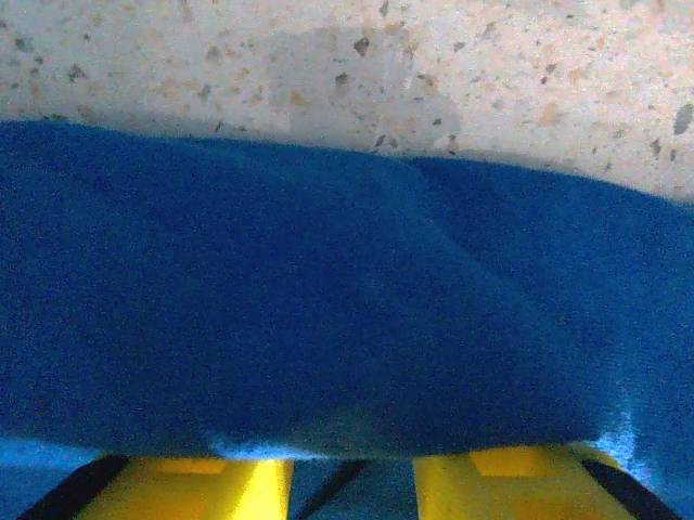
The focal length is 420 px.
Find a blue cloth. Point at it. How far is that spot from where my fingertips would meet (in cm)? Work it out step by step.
Where the fingertips would meet: at (352, 414), depth ≈ 9.3 cm
Blue cloth: at (210, 297), depth ≈ 6.9 cm
Forward = object depth − fingertip depth = 6.9 − 9.3 = -2.4 cm
Right of the fingertips ≈ -2.4 cm
Down from the fingertips ≈ -2.8 cm
Distance = √(forward² + right² + down²) = √((-2.4)² + (-2.4)² + (-2.8)²) = 4.4 cm
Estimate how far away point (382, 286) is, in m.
0.072
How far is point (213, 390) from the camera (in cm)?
6.5
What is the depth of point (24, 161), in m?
0.073
